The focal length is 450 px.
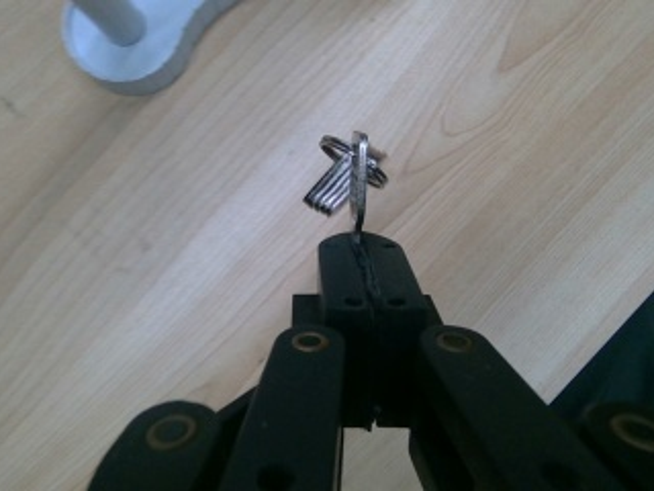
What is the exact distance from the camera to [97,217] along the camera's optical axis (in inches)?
8.52

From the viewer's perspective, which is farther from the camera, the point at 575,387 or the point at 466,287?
the point at 575,387

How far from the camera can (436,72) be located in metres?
0.223

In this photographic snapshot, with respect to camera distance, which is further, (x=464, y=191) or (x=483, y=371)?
(x=464, y=191)

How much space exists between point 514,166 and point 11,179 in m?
0.251

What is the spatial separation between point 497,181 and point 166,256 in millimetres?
168

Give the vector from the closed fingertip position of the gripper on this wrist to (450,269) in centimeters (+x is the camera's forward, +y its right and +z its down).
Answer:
(10.5, 5.5, 0.4)

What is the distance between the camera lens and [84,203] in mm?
217

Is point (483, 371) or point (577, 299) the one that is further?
point (577, 299)

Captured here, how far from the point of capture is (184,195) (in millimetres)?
218

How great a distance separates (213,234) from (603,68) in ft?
0.693

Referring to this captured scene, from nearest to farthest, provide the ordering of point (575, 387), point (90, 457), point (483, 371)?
point (483, 371), point (90, 457), point (575, 387)

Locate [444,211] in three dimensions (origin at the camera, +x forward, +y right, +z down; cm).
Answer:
(22.0, 5.7, -1.7)

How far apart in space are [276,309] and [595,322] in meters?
0.155

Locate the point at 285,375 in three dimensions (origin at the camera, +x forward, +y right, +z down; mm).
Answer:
(65, -6, 19)

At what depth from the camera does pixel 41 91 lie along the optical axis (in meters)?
0.218

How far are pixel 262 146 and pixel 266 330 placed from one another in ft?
0.298

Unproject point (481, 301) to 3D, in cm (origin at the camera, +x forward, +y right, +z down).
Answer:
(21.9, 7.5, 2.7)

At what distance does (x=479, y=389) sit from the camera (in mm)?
63

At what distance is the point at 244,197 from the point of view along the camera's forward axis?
0.218 m

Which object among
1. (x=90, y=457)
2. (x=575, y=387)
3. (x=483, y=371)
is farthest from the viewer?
(x=575, y=387)

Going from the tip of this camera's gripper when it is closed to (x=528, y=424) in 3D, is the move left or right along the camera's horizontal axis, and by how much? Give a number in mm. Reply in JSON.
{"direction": "right", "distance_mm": 20}

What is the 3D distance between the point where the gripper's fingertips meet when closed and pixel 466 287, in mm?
123

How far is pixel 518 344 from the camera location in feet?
0.716

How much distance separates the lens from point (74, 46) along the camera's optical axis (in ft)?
0.677

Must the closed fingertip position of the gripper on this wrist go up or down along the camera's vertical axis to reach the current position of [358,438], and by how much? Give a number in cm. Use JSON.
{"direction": "down", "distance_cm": 8.6}

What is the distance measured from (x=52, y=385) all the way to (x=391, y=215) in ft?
0.615
